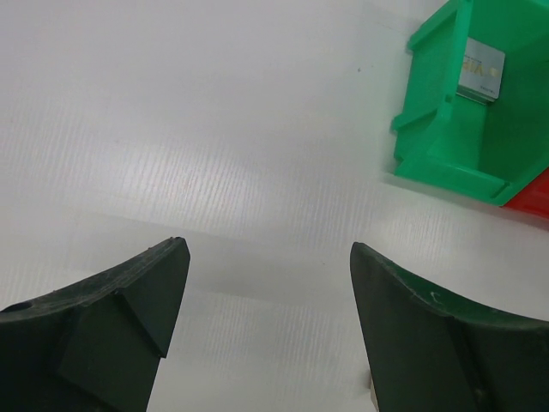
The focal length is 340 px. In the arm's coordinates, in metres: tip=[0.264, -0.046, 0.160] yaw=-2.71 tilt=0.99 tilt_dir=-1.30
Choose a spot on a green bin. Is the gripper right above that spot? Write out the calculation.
Green bin: pixel (473, 149)
Going straight down, the gripper lands at: (235, 240)
Error right in the image ~ 0.253 m
Error up in the image ~ 0.097 m
Image right, in the arm's axes = (cos(yaw), sin(yaw)) = (cos(-2.71), sin(-2.71)) = (-0.908, -0.418)
Image up, in the arm's axes = (-sin(yaw), cos(yaw)) = (0.418, -0.908)
Move = error right * image right + error up * image up = 0.253 * (-0.908, -0.418) + 0.097 * (0.418, -0.908) = (-0.189, -0.194) m
New position = tip + move = (0.264, -0.046) + (-0.189, -0.194) = (0.075, -0.240) m
Length of the move = sqrt((-0.189)**2 + (-0.194)**2) = 0.271 m
Lined up (within 0.02 m)? 0.271 >= 0.02, so no
